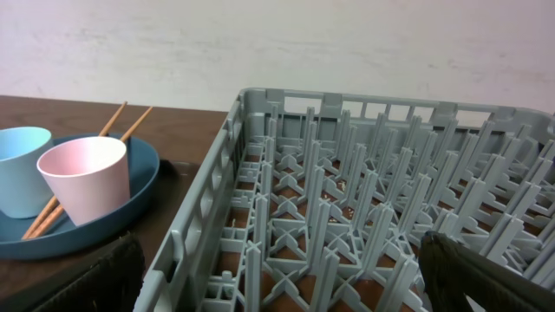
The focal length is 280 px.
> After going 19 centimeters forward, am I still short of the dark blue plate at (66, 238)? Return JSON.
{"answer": false}
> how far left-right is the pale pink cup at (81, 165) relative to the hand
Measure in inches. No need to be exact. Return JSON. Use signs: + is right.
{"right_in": -8}
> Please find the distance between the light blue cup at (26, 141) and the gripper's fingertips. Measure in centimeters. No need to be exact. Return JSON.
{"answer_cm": 36}
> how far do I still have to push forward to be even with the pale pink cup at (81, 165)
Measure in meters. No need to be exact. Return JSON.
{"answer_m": 0.20}
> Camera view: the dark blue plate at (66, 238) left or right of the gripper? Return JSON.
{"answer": "left"}
